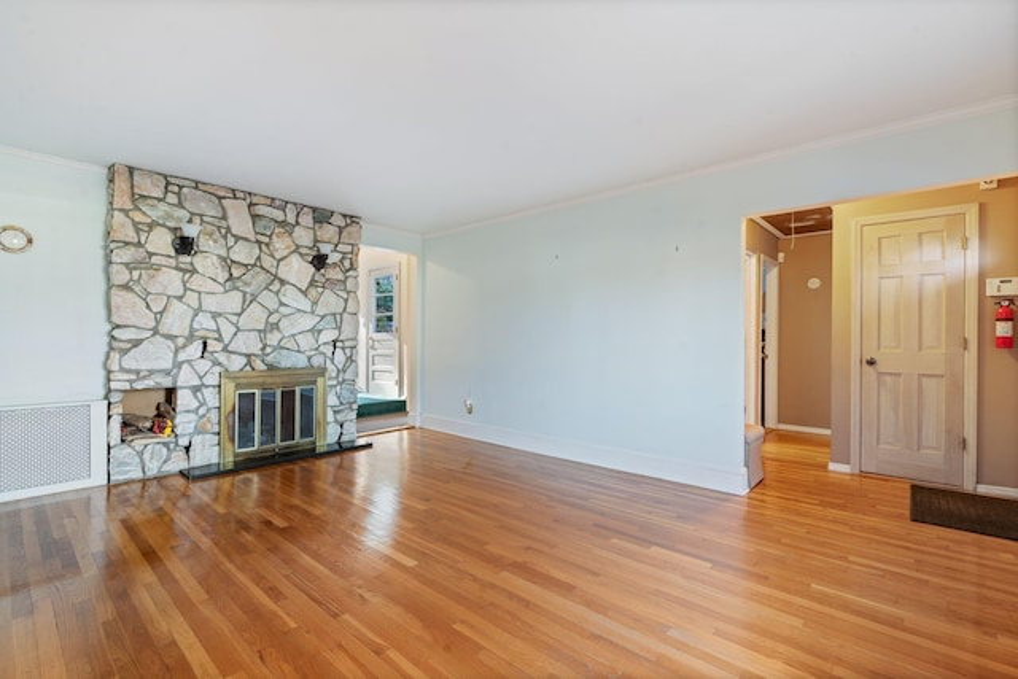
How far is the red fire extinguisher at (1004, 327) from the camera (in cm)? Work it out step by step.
Edge pixels: (1004, 300), (1004, 349)
Actual span ≈ 37.1 cm
Apparent span = 349 − 300 = 49 px
Focal length ≈ 470 px
Depth = focal length × actual span ÷ apparent span = 470 × 37.1 ÷ 49 = 355.9 cm
